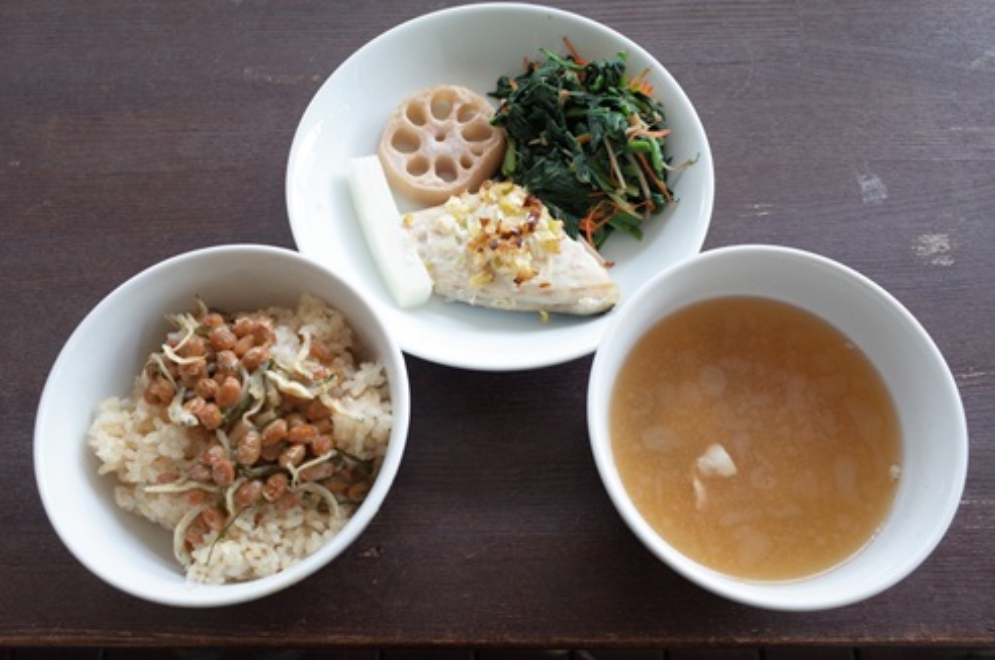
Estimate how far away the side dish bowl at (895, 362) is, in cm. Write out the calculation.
Edge pixels: (588, 427), (968, 427)
Real size ~ 16.2 cm
Apparent size = 968 - 588 = 380 px
Focal length ~ 770 px
Depth = focal length * real size / apparent size = 770 * 16.2 / 380 = 32.8 cm
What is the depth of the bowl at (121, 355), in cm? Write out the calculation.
Edge pixels: (34, 424), (409, 424)
Real size ~ 16.1 cm
Apparent size = 409 - 34 = 375 px
Depth = focal length * real size / apparent size = 770 * 16.1 / 375 = 33.1 cm
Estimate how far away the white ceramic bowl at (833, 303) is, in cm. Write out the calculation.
Edge pixels: (588, 427), (968, 427)
Real size ~ 16.2 cm
Apparent size = 968 - 588 = 380 px
Depth = focal length * real size / apparent size = 770 * 16.2 / 380 = 32.8 cm
